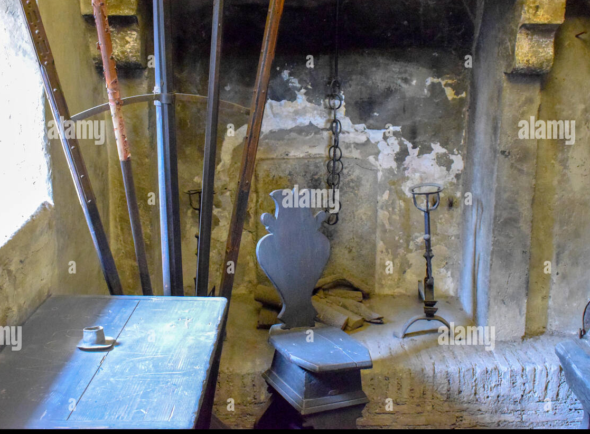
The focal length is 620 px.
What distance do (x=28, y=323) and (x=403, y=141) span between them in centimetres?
257

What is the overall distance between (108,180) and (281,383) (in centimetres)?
149

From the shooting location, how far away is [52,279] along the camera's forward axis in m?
2.57

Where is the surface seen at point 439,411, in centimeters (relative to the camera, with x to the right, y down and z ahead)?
(79, 107, 336)

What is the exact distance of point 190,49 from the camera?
12.4ft

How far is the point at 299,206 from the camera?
10.1 feet

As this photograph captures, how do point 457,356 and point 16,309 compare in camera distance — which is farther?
point 457,356

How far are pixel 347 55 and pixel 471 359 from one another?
6.44ft

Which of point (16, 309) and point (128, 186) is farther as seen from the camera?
point (128, 186)

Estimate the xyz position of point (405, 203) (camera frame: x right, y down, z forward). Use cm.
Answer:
(73, -9, 405)

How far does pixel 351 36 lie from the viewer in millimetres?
3786

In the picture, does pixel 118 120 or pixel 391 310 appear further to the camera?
pixel 391 310

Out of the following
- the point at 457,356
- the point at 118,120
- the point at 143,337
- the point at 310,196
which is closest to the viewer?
the point at 143,337

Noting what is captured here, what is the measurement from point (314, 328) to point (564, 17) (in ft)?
7.03

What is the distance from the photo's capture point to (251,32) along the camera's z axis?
12.2 feet

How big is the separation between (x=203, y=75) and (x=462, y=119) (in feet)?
5.45

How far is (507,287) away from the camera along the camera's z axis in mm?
3542

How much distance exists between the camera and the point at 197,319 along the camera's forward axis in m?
2.24

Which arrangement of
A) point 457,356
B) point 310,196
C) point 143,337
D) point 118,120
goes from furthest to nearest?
point 310,196 > point 457,356 > point 118,120 > point 143,337

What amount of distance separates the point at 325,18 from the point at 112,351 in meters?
2.45

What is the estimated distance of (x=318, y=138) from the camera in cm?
397

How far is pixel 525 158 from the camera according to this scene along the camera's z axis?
3.42m

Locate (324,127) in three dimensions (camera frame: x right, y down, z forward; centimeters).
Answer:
(19, -57, 395)
